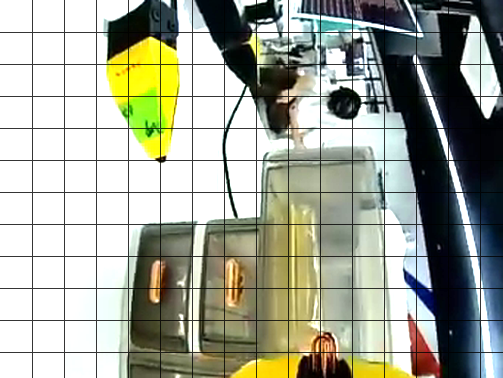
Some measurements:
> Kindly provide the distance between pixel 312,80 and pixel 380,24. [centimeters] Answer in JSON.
{"result_cm": 178.6}
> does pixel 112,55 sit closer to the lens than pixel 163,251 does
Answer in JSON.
{"result": true}
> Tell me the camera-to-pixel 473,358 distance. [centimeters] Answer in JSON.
{"result_cm": 306.0}
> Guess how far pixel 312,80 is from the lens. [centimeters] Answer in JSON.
{"result_cm": 218.0}
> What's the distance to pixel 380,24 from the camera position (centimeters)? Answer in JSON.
{"result_cm": 47.7}
